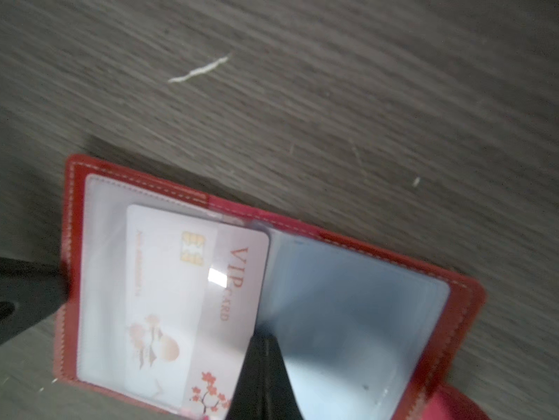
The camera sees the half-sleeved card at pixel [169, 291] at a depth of 9.3 cm.
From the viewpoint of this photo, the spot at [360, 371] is 9.2 cm away.
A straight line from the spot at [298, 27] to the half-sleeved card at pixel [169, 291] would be 9.9 cm long.
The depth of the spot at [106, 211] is 9.0 cm.
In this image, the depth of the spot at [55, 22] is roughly 8.3 cm.
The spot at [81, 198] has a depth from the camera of 9.0 cm.
